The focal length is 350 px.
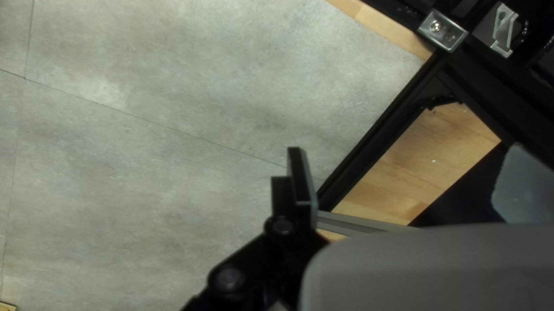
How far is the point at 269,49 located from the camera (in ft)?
0.972

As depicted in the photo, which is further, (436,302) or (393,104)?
(393,104)

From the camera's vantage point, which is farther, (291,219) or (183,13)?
(183,13)

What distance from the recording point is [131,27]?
0.899ft

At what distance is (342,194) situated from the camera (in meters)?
0.394

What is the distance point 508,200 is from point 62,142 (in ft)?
1.175

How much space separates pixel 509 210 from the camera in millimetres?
145

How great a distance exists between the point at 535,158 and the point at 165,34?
257 mm

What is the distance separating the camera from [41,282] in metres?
0.478

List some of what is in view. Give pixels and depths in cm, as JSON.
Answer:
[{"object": "metal bracket", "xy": [442, 31], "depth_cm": 29.4}]

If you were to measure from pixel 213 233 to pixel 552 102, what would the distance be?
14.34 inches

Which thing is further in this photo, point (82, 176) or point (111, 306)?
point (111, 306)

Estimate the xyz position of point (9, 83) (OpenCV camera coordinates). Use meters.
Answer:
(-0.225, -0.061, 0.293)

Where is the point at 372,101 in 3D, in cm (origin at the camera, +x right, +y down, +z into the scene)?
(9.2, -5.2, 34.1)

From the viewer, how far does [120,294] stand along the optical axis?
0.515 meters

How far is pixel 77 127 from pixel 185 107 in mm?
103

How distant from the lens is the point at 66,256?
447 mm

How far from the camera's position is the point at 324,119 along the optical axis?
1.145 feet
